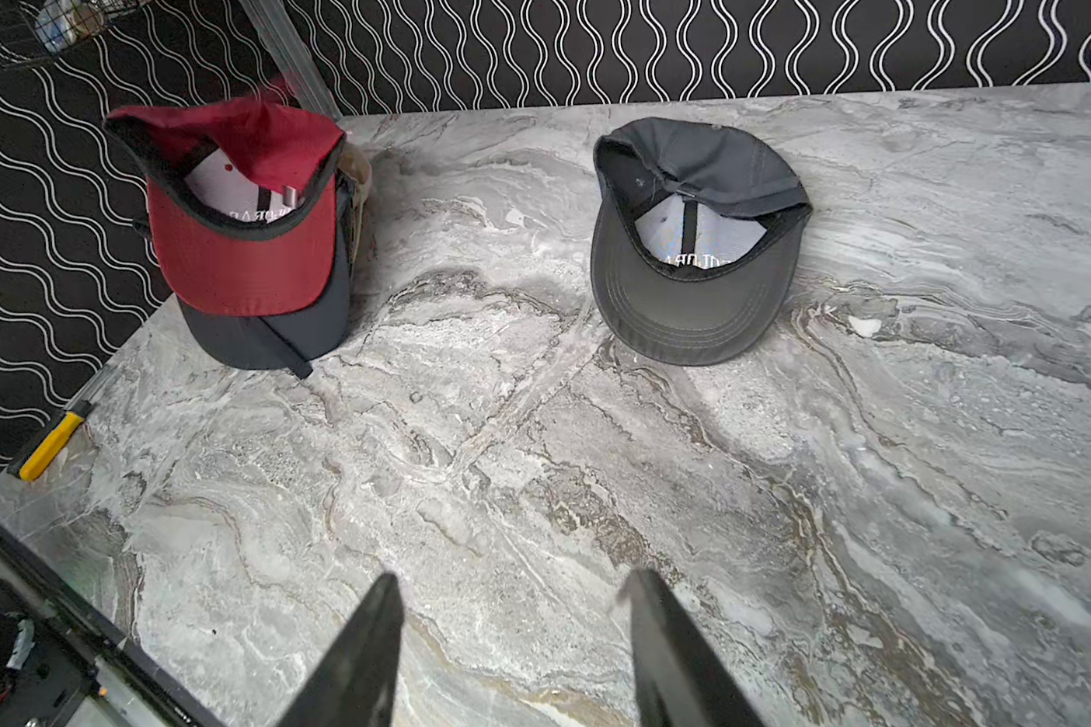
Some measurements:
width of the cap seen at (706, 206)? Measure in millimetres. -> Around 169 mm, I'd say.
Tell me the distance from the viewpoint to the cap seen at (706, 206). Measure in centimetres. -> Looks like 50.5 cm.
